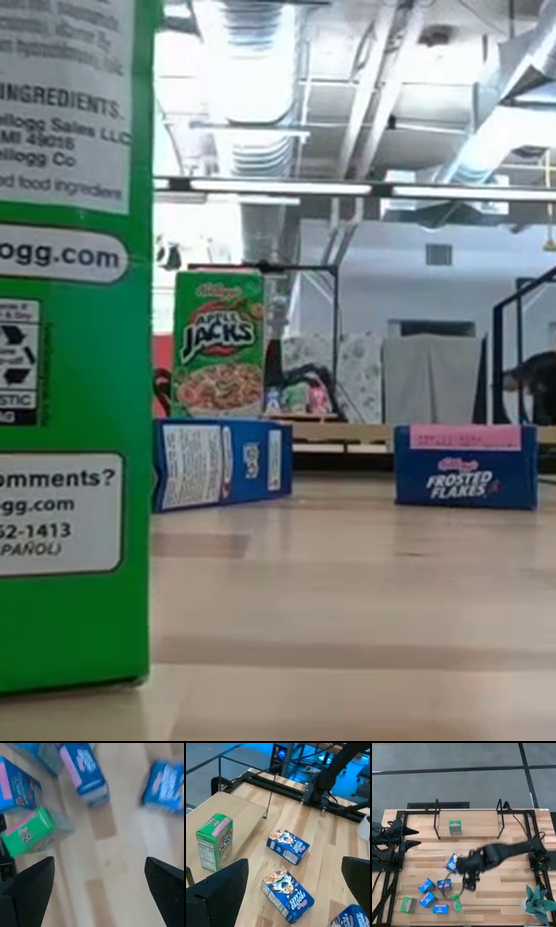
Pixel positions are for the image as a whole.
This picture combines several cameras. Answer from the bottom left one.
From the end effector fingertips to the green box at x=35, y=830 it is 5.5 inches.
